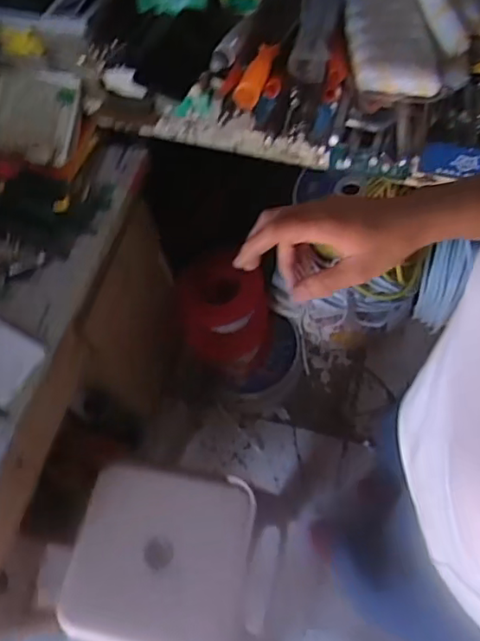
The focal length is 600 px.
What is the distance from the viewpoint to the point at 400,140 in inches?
30.32

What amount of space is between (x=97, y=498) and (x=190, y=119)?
0.61m

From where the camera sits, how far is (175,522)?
3.259ft

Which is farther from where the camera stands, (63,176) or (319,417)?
(319,417)

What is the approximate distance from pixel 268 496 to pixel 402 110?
955 mm

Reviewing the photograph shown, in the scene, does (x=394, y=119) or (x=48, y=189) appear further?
(x=48, y=189)

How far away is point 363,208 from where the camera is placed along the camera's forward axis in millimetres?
464

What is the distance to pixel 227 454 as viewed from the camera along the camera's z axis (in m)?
1.49

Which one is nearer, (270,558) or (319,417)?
(270,558)

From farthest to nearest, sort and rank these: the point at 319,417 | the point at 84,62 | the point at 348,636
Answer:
1. the point at 319,417
2. the point at 348,636
3. the point at 84,62

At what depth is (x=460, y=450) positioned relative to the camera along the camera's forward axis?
33.8 cm

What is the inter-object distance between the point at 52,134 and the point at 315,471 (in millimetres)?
948

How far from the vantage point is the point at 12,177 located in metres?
0.94

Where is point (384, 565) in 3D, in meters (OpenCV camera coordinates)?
(0.326, 0.550, 1.366)

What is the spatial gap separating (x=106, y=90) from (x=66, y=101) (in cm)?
6.5

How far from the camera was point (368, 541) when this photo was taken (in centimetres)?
138.5

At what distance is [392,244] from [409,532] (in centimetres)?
109.7

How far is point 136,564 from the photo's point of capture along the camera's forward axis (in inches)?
38.07

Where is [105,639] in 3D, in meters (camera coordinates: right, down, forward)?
(-0.206, 0.492, 0.959)

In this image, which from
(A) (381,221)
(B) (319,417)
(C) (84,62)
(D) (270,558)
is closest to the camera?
(A) (381,221)

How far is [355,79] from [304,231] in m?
0.40

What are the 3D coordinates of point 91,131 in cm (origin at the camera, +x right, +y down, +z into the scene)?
(-23.2, -29.7, 95.0)

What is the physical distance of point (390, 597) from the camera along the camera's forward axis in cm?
135.0
